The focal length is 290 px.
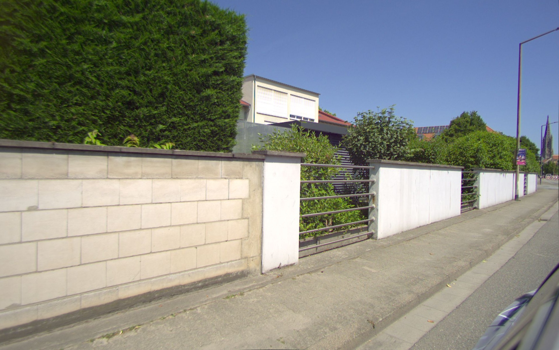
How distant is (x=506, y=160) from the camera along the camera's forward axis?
13630mm

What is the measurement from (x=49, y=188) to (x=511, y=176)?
61.4 ft

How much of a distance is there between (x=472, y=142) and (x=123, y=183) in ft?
42.7

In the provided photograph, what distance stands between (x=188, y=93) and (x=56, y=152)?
1.90 m

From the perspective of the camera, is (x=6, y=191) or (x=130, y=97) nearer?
(x=6, y=191)

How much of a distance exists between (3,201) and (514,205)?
16.6m

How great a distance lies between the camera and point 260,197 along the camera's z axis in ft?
12.7

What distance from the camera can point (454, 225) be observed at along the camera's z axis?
761 centimetres

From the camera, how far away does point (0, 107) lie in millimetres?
2808

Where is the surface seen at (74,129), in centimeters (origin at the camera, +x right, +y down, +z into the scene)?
(-224, -44, 321)

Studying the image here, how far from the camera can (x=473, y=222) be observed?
8290mm

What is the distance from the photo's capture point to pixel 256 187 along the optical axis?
3.81 metres

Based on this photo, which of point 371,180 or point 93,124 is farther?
point 371,180

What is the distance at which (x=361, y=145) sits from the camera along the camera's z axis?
6.91 metres

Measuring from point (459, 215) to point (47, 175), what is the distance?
10550 mm

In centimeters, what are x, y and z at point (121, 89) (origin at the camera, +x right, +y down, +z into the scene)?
(-186, -95, 348)

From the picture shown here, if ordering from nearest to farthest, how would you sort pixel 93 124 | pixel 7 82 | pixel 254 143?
1. pixel 7 82
2. pixel 93 124
3. pixel 254 143

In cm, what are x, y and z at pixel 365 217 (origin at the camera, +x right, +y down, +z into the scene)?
(214, 104, 688)

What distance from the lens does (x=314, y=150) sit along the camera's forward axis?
583cm

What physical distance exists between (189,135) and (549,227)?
983 cm

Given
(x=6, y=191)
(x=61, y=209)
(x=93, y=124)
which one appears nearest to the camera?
(x=6, y=191)

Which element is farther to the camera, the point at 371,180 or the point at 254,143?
the point at 254,143

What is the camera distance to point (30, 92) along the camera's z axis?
9.62ft
